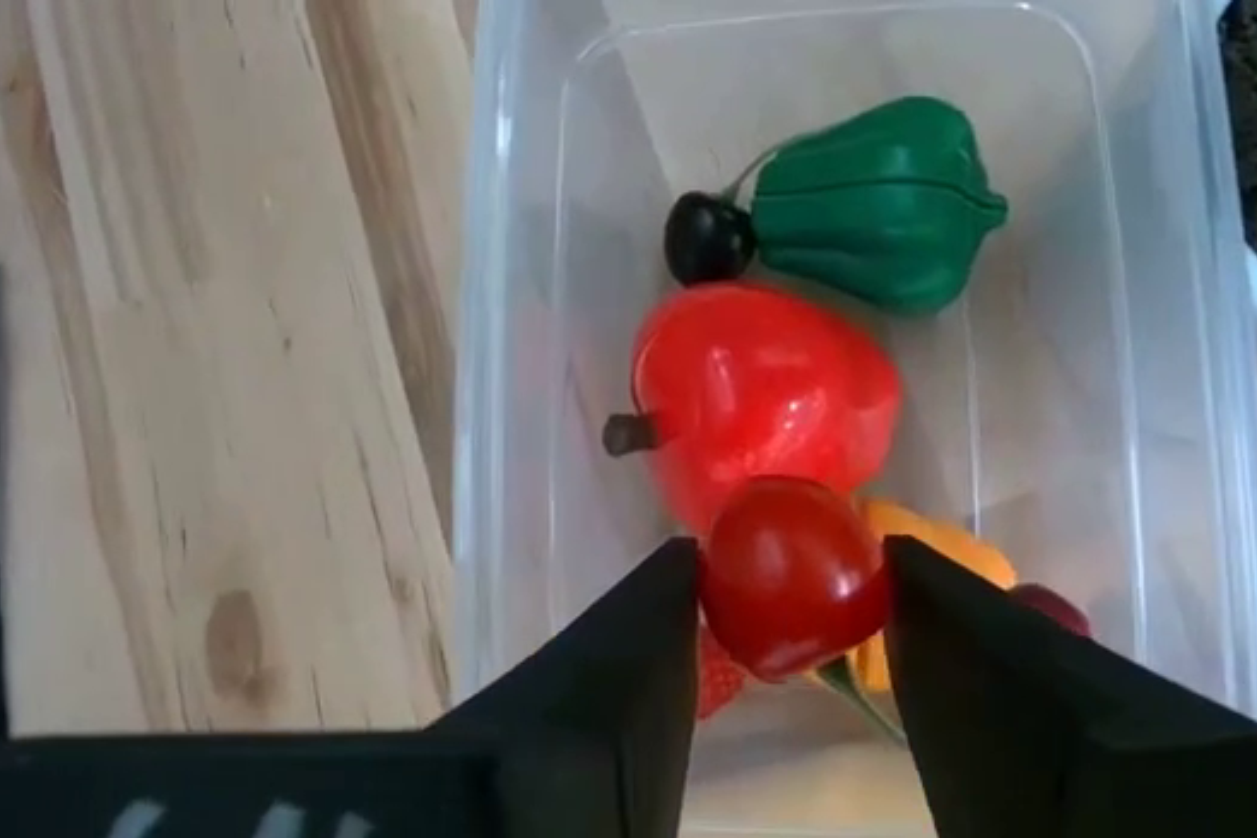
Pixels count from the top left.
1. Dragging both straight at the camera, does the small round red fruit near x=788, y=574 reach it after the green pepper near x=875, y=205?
no
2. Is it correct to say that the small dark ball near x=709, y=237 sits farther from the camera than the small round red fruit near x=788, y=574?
yes
